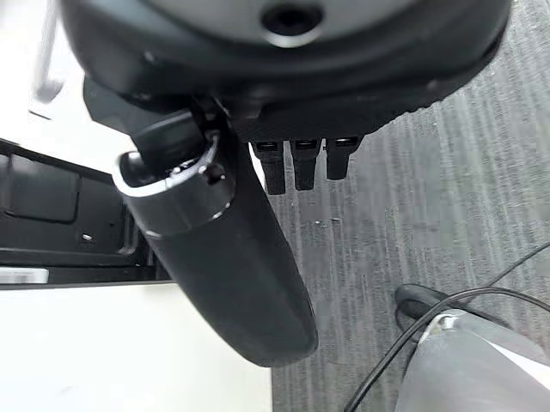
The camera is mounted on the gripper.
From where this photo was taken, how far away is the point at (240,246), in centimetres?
Around 6.7 cm

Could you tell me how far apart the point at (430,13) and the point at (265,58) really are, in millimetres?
Around 27 mm

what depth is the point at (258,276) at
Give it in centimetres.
Around 7.4 cm

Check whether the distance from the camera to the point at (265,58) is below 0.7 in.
No

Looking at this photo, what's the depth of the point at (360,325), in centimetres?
Around 56.7 cm

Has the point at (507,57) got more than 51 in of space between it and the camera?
No

